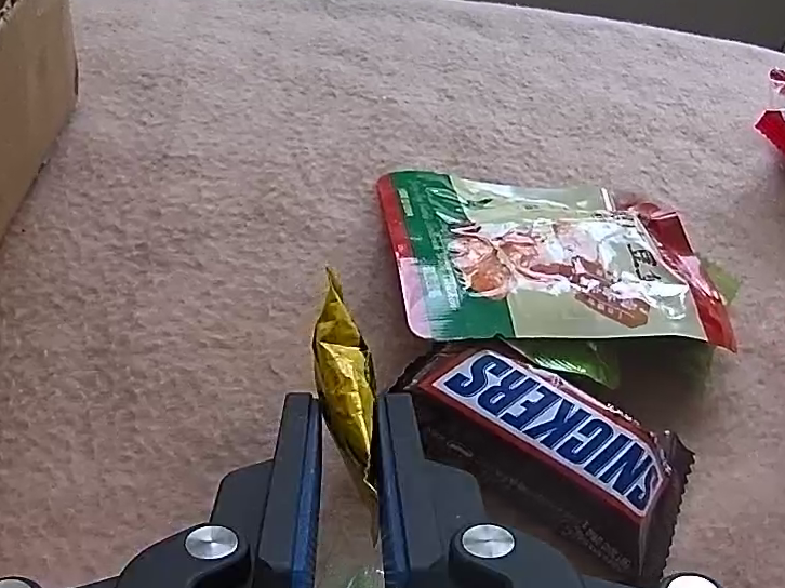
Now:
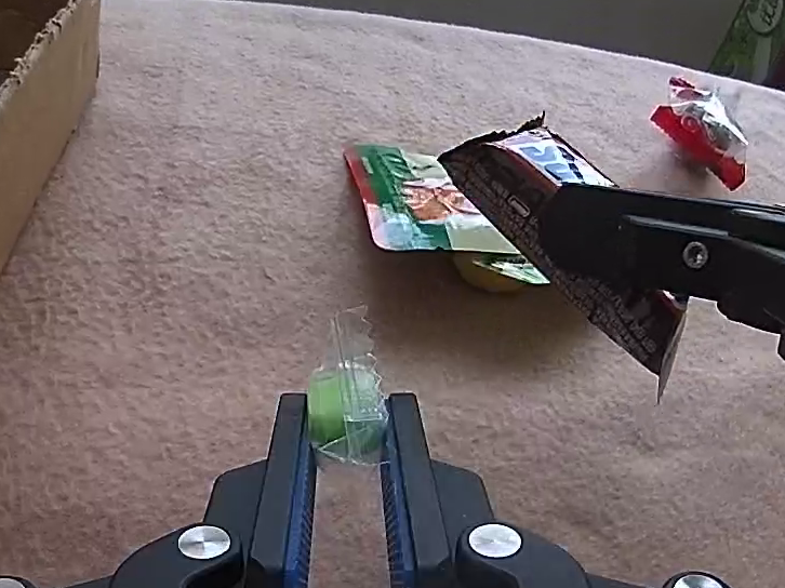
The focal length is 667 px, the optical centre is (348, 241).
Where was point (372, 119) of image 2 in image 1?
[418, 135]
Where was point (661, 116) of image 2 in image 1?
[768, 122]
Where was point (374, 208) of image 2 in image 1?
[412, 271]
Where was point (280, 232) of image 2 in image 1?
[293, 305]
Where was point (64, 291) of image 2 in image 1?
[13, 395]
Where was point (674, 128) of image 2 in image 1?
[782, 137]
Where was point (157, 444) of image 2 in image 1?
out of view
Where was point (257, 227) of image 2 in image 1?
[263, 297]
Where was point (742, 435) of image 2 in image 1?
out of view
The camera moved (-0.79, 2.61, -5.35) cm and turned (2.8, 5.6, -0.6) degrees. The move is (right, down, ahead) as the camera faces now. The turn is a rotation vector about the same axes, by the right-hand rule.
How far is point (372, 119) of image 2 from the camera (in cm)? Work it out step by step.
In image 1: (418, 135)
Lens distortion: small
Without the rotation = (418, 135) rotated by (-2.8, -5.6, 0.6) degrees = (353, 169)
Shift in y = 169 - 119 = 50 px
Pixels from centre = 169 - 241 = -72 px
Depth = (focal length * move down - pixels from centre * move ahead) / shift = (667 * 2.61 - (-72) * (-5.35)) / 50 = (1740.87 - 385.2) / 50 = 1355.67 / 50 = 27.1 cm
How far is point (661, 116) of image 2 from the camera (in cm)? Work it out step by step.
In image 1: (768, 122)
Lens distortion: too large to triangulate
Depth: about 29.1 cm
